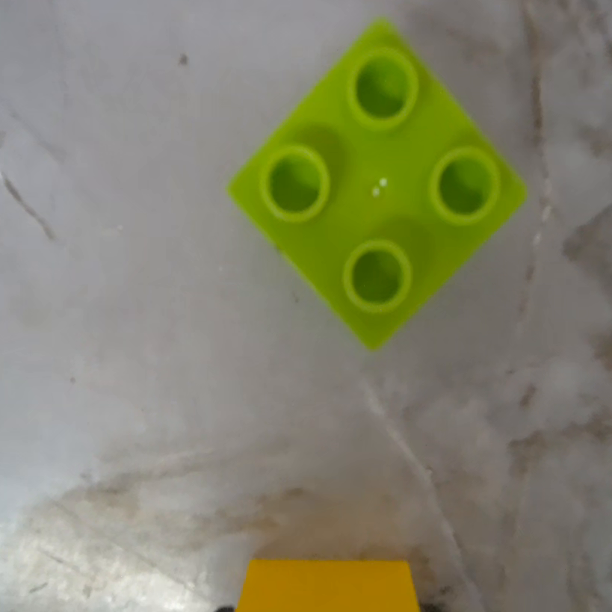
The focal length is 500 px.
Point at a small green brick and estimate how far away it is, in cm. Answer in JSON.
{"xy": [375, 187], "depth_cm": 7.1}
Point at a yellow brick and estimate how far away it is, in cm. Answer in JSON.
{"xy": [296, 591], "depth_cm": 8.8}
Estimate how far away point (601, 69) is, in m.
0.087
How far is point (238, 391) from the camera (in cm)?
9.6
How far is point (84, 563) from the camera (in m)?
0.101
